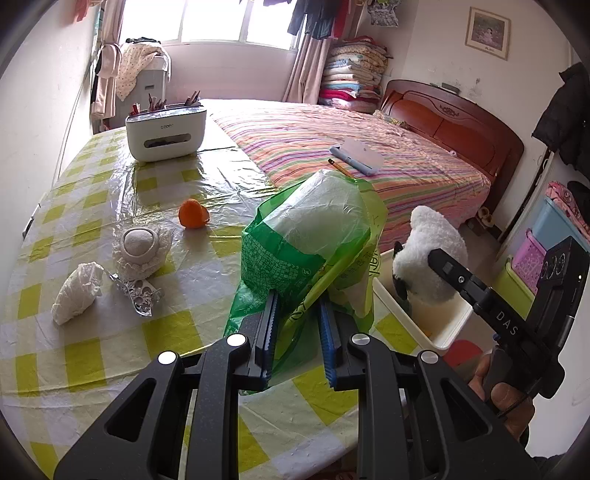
> How far off is the foil scrap at x=142, y=295 from whoever took this picture in inches?
8.0 inches
> Could you check which is nearer to the camera, the green plastic bag at x=309, y=236 or the small cloth doll at x=142, y=251?
the green plastic bag
> Depth reading at the orange peel at x=192, y=213 in inches?
11.3 inches
> From this vantage point, how far off is the striped bed at x=424, y=178 in inches?
28.1 inches
> Next, the distance between the green plastic bag at x=309, y=236 and the small cloth doll at x=142, y=251. I need it in inches.
8.1 inches
> So how far away from us is the white box at x=166, y=129 in this picture in inches?
15.5 inches
> Work out how far the point at x=323, y=225 is from the camera's viewpoint. I need it in inches.
4.3 inches
> Which object lies further away from the lens, the point at x=290, y=238 or the point at x=311, y=372?
the point at x=311, y=372
